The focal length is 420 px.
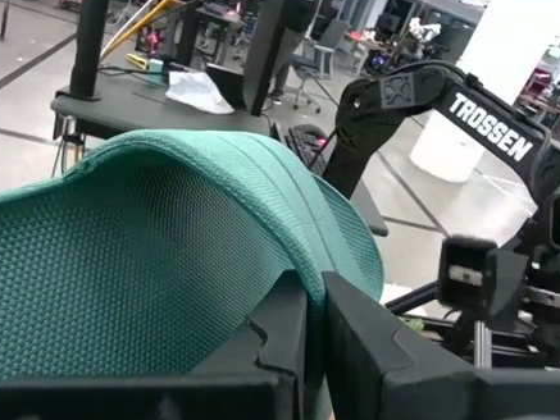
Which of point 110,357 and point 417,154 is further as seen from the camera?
point 417,154

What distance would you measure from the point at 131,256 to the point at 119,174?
0.026 meters

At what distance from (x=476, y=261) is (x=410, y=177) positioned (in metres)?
4.009

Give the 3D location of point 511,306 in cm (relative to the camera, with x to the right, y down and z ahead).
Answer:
(15.8, 6.6, 28.3)

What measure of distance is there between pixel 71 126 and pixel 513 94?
4206 millimetres

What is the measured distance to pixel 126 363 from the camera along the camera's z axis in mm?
124

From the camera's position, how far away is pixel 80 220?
12.2cm

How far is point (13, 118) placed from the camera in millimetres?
2708

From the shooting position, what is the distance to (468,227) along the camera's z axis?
3.581m

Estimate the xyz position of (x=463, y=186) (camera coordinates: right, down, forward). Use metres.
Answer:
(1.969, -0.255, 4.494)

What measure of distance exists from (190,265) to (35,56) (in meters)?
4.425

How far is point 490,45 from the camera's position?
151.99 inches

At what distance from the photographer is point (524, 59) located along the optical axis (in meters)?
3.819

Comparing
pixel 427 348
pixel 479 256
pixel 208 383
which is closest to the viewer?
pixel 208 383

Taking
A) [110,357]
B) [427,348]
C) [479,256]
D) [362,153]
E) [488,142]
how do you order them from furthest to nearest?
[362,153] > [488,142] > [479,256] > [110,357] > [427,348]

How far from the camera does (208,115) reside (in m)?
1.011

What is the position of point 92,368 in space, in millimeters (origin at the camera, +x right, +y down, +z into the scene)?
(-55, 47, 120)

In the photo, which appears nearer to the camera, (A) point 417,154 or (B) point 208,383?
(B) point 208,383

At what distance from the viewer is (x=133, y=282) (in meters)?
0.132

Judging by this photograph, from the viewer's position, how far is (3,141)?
2441mm

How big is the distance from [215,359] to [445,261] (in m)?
0.341

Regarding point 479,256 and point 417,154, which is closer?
point 479,256

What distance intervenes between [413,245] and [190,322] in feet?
9.951
